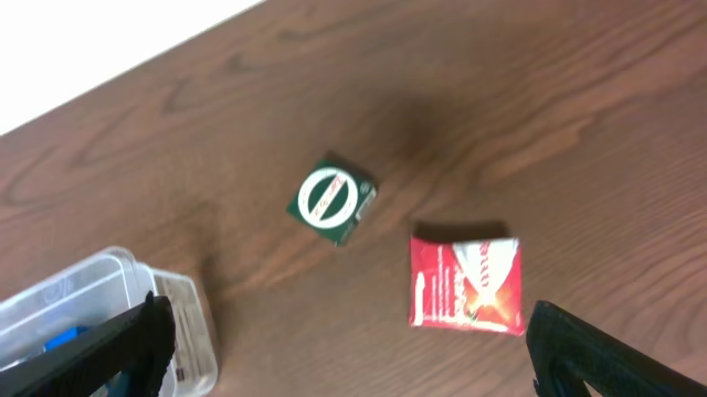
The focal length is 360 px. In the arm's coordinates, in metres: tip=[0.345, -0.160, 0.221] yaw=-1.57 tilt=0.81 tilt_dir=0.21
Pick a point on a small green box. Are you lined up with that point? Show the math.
Small green box: at (329, 204)
Going straight down, the gripper lands at: (410, 329)
Gap right in the image: about -0.064 m
Gap up in the image: about 0.106 m
Image right, in the arm's axes = (cos(yaw), sin(yaw)) = (cos(-1.57), sin(-1.57)) = (0.001, -1.000)
Image up, in the arm's axes = (-sin(yaw), cos(yaw)) = (1.000, 0.001)
Move = gap right * image right + gap up * image up = -0.064 * (0.001, -1.000) + 0.106 * (1.000, 0.001) = (0.106, 0.064) m
Target = tip + move = (0.345, -0.160) + (0.106, 0.064) = (0.451, -0.096) m
Distance to move = sqrt(0.106^2 + 0.064^2) = 0.124 m
Lined up (within 0.02 m)? 0.124 >= 0.02, so no
